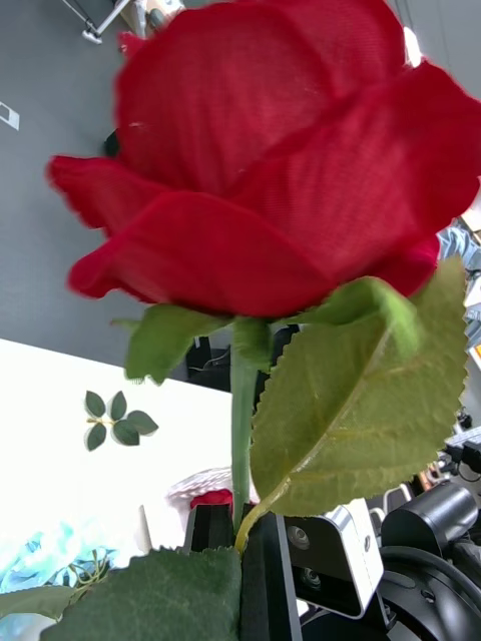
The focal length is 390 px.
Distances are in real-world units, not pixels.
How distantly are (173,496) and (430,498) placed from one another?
46.6cm

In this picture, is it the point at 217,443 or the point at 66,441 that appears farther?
the point at 217,443

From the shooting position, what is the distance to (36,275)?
64.95 inches

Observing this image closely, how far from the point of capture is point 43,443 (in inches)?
20.34

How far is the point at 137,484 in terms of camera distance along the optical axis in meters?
0.607

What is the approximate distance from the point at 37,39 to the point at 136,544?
10.761 ft

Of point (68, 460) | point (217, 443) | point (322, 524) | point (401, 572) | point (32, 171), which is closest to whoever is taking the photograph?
point (322, 524)

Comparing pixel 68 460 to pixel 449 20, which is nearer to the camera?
pixel 68 460

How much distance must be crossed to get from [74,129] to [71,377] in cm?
239.0

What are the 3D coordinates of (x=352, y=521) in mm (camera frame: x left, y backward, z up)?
(-43, -149, -77)

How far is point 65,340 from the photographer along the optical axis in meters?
1.615

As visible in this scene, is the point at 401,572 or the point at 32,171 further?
the point at 32,171

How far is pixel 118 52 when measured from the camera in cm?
382.6

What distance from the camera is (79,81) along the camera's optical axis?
2.837 meters

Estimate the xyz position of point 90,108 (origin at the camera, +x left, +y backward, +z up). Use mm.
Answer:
(1056, -2785, 1520)

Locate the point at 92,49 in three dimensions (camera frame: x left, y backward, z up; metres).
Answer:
(1.249, -3.333, 2.332)

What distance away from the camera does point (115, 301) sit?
199.2 cm

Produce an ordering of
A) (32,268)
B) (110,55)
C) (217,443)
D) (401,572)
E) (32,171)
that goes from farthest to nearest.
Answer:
1. (110,55)
2. (32,171)
3. (32,268)
4. (217,443)
5. (401,572)

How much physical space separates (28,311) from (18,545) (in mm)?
1274

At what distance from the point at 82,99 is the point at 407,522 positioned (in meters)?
3.258

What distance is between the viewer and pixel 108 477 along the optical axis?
1.876ft

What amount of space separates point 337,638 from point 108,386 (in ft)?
1.806

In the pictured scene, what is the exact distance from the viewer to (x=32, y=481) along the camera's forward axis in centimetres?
48.0
